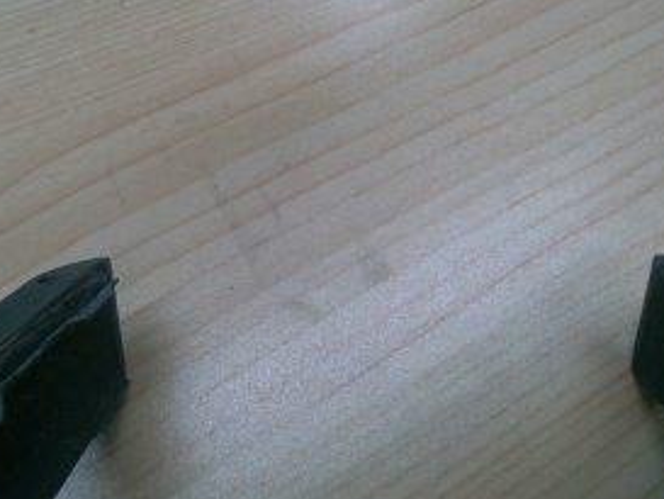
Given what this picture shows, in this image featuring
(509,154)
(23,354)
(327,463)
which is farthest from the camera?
(509,154)

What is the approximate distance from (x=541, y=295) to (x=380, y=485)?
4.8 cm

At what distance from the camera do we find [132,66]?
0.427ft

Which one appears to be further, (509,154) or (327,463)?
(509,154)

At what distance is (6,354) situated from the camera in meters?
0.061

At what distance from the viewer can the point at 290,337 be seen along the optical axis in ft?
0.332

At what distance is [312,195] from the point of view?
11.5 cm

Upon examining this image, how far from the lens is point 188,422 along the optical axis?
0.094 m

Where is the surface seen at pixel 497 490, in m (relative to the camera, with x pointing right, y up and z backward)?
(0.028, -0.041, -0.090)

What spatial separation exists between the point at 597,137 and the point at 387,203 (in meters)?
0.052

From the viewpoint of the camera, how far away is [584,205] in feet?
0.376

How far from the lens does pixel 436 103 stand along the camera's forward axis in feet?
0.413

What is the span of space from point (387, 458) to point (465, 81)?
89 mm

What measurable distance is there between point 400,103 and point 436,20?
30 millimetres

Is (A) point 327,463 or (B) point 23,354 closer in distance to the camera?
(B) point 23,354

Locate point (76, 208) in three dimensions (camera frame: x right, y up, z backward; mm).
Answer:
(-55, 9, -113)

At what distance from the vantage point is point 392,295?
0.105 m

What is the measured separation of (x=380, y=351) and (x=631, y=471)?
0.047m

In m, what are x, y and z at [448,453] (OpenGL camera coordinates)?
(0.020, -0.036, -0.093)

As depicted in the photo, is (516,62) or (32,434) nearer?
(32,434)

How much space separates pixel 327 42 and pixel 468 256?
0.218 feet

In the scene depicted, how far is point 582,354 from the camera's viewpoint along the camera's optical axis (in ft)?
0.330

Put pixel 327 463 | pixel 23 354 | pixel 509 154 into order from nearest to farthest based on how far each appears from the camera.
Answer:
1. pixel 23 354
2. pixel 327 463
3. pixel 509 154
